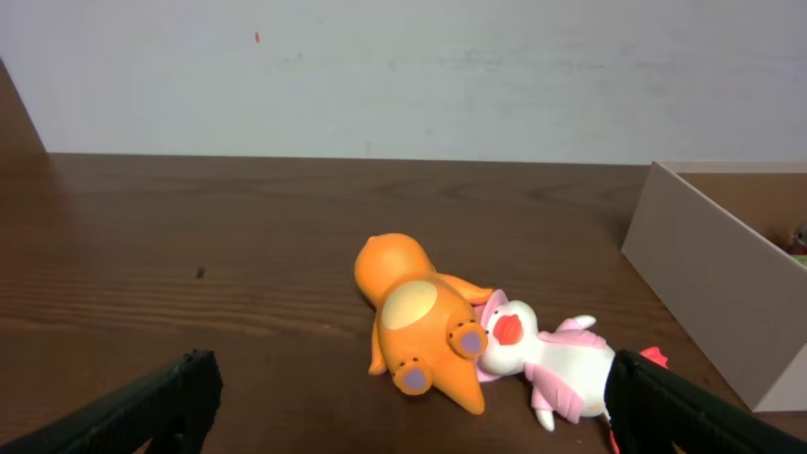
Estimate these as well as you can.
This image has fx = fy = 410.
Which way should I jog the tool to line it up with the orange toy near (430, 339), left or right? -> right
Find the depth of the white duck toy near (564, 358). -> about 25.6 cm
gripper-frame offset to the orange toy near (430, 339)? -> right: 1.4 cm, then down: 9.6 cm, then forward: 11.9 cm
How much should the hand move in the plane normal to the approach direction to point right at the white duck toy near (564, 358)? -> right: 9.9 cm, then down: 11.5 cm
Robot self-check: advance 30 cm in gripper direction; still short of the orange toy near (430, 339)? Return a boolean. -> false
